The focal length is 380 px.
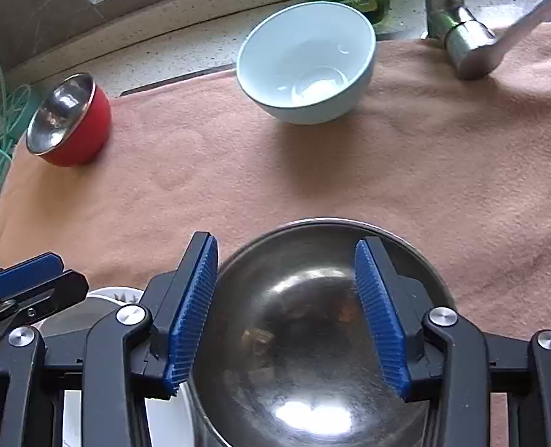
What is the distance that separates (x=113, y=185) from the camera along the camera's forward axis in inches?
13.74

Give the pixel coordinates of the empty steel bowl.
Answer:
(311, 373)

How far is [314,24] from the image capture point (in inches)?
10.72

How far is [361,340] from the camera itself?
204 millimetres

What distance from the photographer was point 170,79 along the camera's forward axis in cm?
42.1

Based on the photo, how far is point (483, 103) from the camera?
24.3 centimetres

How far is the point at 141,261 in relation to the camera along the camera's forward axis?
308 millimetres

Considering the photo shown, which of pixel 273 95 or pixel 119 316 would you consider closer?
pixel 119 316

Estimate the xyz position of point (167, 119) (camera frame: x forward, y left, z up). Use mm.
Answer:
(355, 109, 101)

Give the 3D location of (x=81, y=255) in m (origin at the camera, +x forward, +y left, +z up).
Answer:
(0.335, 0.187, -0.039)

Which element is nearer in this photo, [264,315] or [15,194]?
[264,315]

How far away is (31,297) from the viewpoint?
0.536ft

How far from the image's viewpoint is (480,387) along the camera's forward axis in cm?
6.0

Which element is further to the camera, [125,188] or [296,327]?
[125,188]

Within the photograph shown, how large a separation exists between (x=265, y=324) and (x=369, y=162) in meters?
0.14

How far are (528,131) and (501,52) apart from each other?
2.46 inches

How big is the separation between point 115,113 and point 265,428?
1.171ft

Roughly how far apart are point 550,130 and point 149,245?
0.34 meters
